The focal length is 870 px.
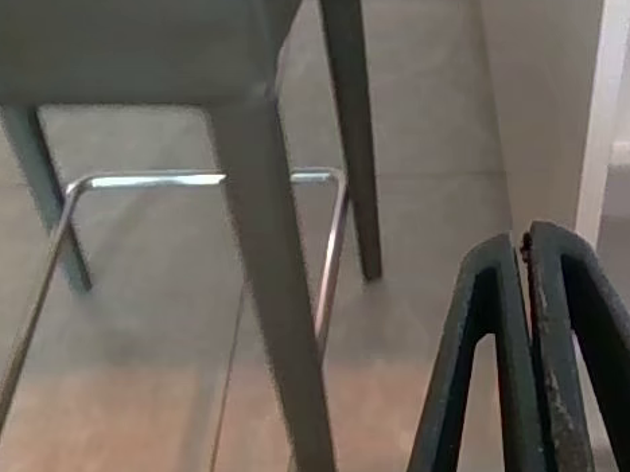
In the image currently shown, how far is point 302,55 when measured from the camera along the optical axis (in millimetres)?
1703

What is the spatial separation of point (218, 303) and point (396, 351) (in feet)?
0.85

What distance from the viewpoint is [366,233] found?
1148mm

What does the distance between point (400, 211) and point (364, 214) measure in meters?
0.20

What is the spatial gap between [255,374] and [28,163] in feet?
1.22

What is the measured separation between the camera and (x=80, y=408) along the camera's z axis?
1.10m

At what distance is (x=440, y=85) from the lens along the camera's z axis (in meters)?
1.57

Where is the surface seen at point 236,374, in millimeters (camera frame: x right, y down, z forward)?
(-93, 174, 1109)

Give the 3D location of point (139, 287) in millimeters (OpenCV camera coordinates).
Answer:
(-235, 72, 1254)

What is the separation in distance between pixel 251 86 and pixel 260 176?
0.07 meters

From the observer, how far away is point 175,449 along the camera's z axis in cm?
103.4

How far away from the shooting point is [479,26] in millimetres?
1721

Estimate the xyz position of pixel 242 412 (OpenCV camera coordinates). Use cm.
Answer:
(-8.2, 21.3, 106.3)

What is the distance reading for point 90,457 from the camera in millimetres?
1041

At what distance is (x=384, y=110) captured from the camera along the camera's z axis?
5.032ft

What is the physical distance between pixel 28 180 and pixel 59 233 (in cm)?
7.2

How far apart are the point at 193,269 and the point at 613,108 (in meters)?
0.80

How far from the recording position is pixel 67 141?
1.55 m
